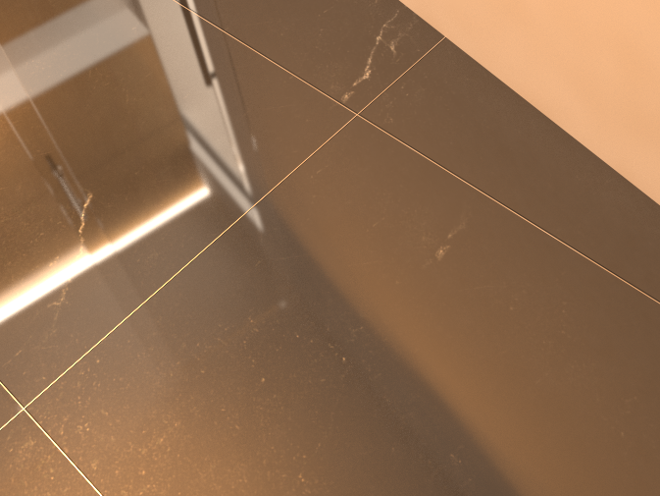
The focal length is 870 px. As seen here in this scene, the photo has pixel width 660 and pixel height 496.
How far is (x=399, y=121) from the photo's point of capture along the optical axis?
6.81 feet

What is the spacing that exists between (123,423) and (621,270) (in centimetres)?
105

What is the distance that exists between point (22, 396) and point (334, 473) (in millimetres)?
665

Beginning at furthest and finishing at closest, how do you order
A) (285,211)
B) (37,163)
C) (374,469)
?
(37,163), (285,211), (374,469)

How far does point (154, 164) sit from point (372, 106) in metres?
0.55

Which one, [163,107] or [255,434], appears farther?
[163,107]

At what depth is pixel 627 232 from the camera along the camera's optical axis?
6.03 feet

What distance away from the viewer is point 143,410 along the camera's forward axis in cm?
173

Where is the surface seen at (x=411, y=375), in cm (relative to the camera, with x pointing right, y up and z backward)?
(16, -25, -171)

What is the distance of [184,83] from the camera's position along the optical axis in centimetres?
223

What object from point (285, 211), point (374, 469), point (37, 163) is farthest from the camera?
point (37, 163)

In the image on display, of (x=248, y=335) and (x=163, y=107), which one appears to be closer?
(x=248, y=335)

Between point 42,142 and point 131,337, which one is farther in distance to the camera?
point 42,142

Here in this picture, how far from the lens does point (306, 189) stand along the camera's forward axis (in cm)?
199

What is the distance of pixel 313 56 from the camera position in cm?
223

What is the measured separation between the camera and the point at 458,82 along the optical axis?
2.12 meters

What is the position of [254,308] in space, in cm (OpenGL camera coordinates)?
(-16, -13, -183)

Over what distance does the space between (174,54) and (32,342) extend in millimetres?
867

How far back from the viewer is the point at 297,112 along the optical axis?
2129mm

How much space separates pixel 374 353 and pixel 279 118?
68 cm

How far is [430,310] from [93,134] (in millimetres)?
974

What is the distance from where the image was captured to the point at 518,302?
1775 mm

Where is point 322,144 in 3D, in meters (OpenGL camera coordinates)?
(-0.02, 0.25, -2.06)
